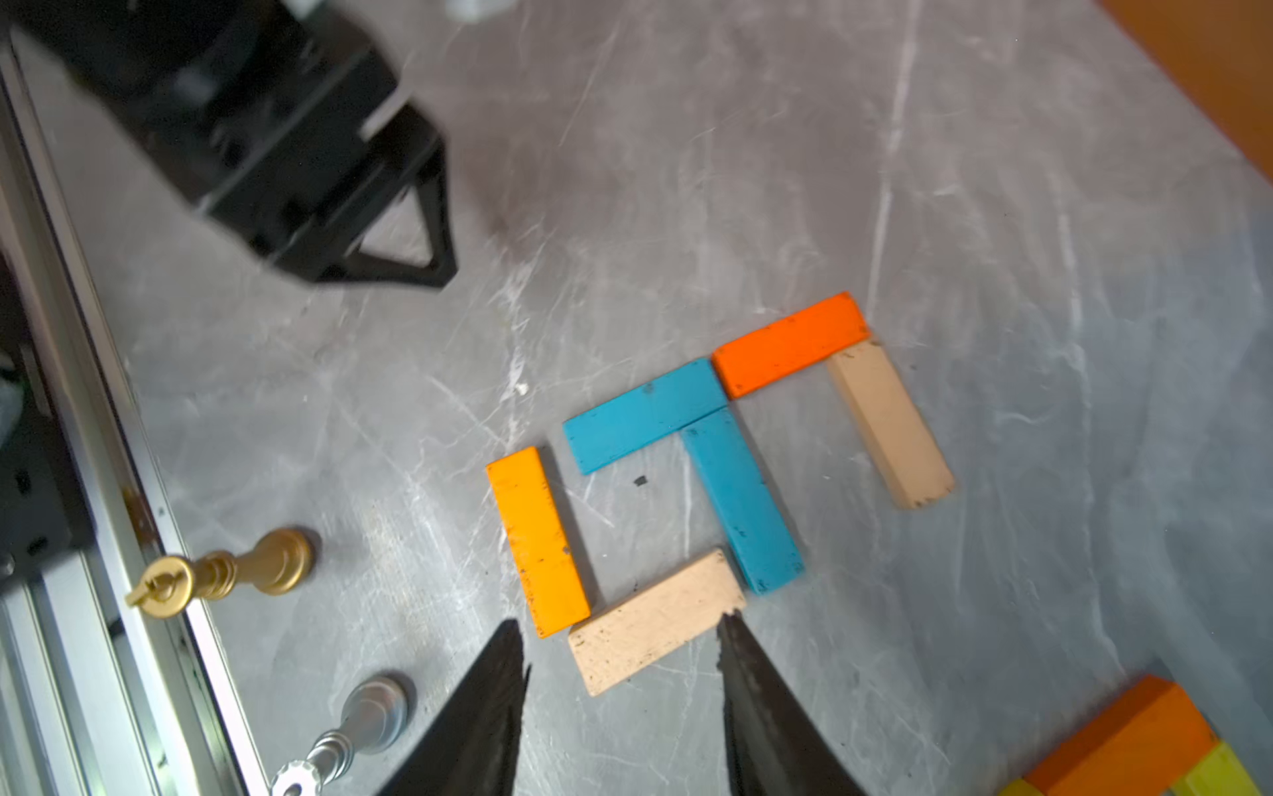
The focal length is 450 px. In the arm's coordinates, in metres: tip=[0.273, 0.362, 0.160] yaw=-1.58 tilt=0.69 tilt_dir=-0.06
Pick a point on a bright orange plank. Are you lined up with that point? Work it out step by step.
Bright orange plank: pixel (519, 482)
Going straight down, the gripper lands at: (613, 555)
Error right in the image ≈ -0.051 m
Error up in the image ≈ 0.037 m
Image right, in the arm's axes = (cos(yaw), sin(yaw)) = (cos(-1.58), sin(-1.58)) = (-0.009, -1.000)
Image up, in the arm's axes = (-sin(yaw), cos(yaw)) = (1.000, -0.009)
Move = error right * image right + error up * image up = -0.051 * (-0.009, -1.000) + 0.037 * (1.000, -0.009) = (0.037, 0.051) m
Goal = tip + move = (0.273, 0.362) + (0.037, 0.051) = (0.310, 0.413) m
Length of the move = sqrt(0.037^2 + 0.051^2) = 0.063 m
Lined up (within 0.02 m)? 0.063 >= 0.02, so no
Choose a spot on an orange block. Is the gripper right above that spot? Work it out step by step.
Orange block: pixel (793, 343)
Going straight down, the gripper lands at: (613, 555)
Error right in the image ≈ 0.103 m
Error up in the image ≈ 0.110 m
Image right, in the arm's axes = (cos(yaw), sin(yaw)) = (cos(-1.58), sin(-1.58)) = (-0.009, -1.000)
Image up, in the arm's axes = (-sin(yaw), cos(yaw)) = (1.000, -0.009)
Move = error right * image right + error up * image up = 0.103 * (-0.009, -1.000) + 0.110 * (1.000, -0.009) = (0.109, -0.104) m
Goal = tip + move = (0.273, 0.362) + (0.109, -0.104) = (0.382, 0.258) m
Length of the move = sqrt(0.109^2 + (-0.104)^2) = 0.151 m
Lined up (within 0.02 m)? 0.151 >= 0.02, so no
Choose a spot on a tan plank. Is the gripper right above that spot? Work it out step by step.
Tan plank: pixel (665, 615)
Going straight down, the gripper lands at: (613, 555)
Error right in the image ≈ 0.026 m
Error up in the image ≈ -0.026 m
Image right, in the arm's axes = (cos(yaw), sin(yaw)) = (cos(-1.58), sin(-1.58)) = (-0.009, -1.000)
Image up, in the arm's axes = (-sin(yaw), cos(yaw)) = (1.000, -0.009)
Move = error right * image right + error up * image up = 0.026 * (-0.009, -1.000) + (-0.026) * (1.000, -0.009) = (-0.026, -0.026) m
Goal = tip + move = (0.273, 0.362) + (-0.026, -0.026) = (0.247, 0.336) m
Length of the move = sqrt((-0.026)^2 + (-0.026)^2) = 0.037 m
Lined up (within 0.02 m)? 0.037 >= 0.02, so no
